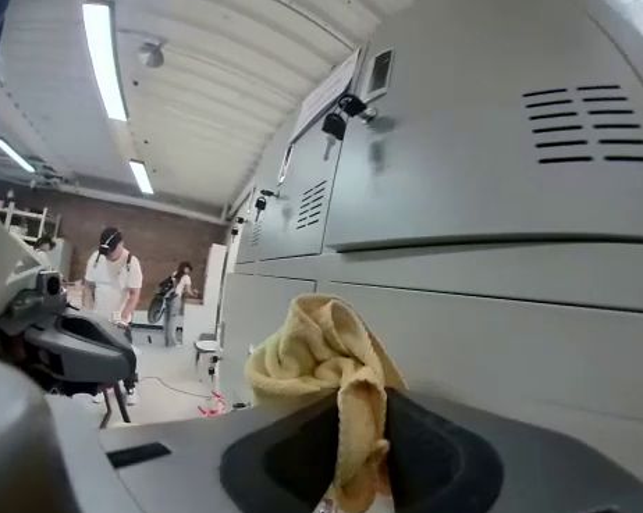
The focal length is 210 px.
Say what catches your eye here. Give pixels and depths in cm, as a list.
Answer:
- cloth (323, 356): 10.4 cm

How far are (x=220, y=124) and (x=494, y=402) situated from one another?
115.77 inches

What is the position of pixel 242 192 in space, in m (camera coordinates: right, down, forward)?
(-1.434, -1.162, 3.811)

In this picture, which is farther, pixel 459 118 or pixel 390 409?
pixel 459 118

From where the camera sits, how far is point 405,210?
0.468 feet

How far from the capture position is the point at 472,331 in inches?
3.54

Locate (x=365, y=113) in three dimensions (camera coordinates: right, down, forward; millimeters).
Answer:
(39, -149, 197)

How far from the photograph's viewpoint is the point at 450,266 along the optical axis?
111mm

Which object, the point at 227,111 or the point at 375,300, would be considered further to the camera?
the point at 227,111

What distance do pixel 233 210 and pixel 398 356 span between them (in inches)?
193.82

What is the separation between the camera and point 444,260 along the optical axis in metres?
0.116

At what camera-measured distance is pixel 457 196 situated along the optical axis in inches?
4.40

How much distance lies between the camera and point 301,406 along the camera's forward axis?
0.078m

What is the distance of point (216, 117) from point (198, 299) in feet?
11.703

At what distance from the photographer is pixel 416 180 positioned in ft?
0.462

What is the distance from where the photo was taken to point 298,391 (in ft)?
0.329

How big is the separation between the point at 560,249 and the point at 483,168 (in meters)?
0.065

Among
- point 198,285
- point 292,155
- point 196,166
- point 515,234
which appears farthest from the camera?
point 198,285
